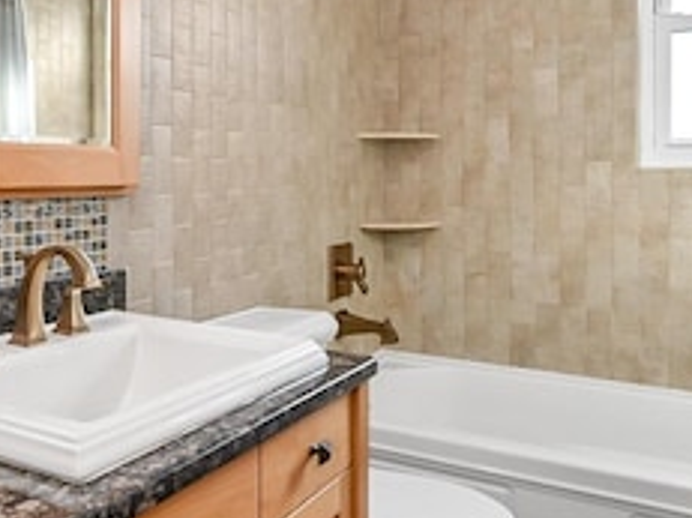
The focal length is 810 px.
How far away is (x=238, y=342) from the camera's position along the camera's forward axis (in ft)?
4.71

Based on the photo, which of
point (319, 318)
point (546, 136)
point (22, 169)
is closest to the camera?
point (22, 169)

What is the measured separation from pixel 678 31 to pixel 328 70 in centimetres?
116

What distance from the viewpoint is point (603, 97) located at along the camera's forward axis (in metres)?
2.86

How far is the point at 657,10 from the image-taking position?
2830 millimetres

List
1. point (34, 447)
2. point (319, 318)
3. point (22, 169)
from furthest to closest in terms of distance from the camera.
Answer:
point (319, 318)
point (22, 169)
point (34, 447)

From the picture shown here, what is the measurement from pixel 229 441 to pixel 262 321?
1.04 meters

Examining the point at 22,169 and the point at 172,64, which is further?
the point at 172,64

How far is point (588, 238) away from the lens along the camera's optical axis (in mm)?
2927

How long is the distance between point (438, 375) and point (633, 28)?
135cm

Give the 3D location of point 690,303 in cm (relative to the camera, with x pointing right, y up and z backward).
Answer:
(106, -12, -284)

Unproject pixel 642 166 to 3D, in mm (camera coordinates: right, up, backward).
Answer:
(943, 324, -2849)

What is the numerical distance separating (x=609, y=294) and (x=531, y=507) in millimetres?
942

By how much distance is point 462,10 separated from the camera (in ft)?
9.87

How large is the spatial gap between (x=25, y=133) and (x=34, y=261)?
253mm

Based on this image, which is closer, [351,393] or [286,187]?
[351,393]

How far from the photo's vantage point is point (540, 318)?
3.02 meters

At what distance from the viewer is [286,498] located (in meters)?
1.26

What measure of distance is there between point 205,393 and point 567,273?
208cm

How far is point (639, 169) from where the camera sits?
2.85 m

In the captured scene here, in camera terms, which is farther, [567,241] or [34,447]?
[567,241]

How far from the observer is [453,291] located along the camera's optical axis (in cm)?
313

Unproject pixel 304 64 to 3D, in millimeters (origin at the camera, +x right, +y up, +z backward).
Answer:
(-145, 628, -2543)
